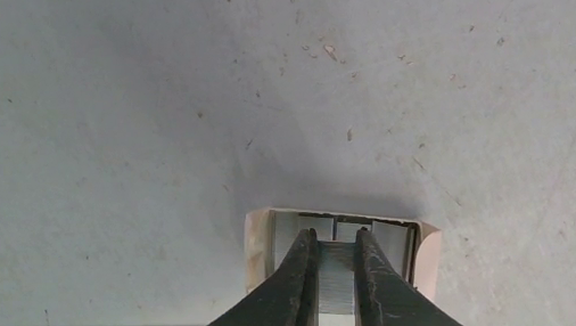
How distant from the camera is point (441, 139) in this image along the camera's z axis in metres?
0.166

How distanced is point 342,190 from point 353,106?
3.0 cm

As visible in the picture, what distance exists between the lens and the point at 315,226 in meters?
0.167

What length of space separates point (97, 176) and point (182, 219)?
0.035 m

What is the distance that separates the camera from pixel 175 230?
0.613 ft

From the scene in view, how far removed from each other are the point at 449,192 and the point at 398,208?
0.061 feet

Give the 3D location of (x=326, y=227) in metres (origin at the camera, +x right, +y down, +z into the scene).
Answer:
(0.013, 0.022, 0.166)

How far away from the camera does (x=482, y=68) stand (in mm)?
160

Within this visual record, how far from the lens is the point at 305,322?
3.26 inches

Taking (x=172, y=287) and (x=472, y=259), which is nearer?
(x=472, y=259)

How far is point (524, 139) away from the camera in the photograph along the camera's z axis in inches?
6.33

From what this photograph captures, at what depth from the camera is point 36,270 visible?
7.84 inches

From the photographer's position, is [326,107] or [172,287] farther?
[172,287]

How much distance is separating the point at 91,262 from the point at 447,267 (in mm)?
135

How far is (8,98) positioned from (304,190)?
0.112 metres

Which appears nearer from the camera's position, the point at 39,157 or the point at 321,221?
the point at 321,221

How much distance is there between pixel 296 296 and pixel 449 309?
105 mm

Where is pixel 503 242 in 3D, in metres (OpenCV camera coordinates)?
(0.078, 0.028, 0.168)

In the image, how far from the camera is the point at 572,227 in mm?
163

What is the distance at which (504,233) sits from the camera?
16.7 centimetres

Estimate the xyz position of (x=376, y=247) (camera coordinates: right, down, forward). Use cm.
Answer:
(2.3, 2.2, 12.4)
